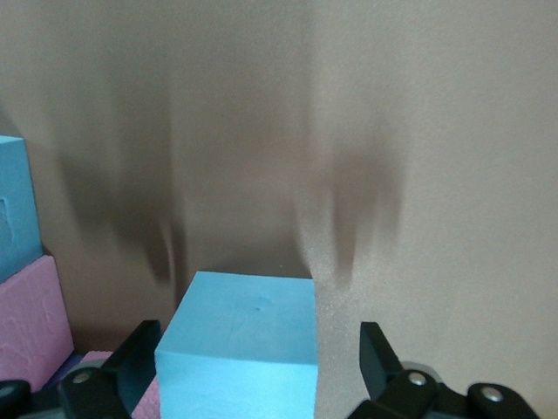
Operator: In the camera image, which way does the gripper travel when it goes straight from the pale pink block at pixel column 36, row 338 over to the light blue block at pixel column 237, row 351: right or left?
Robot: Right
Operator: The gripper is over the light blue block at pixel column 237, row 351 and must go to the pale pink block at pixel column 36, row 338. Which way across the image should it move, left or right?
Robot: Left
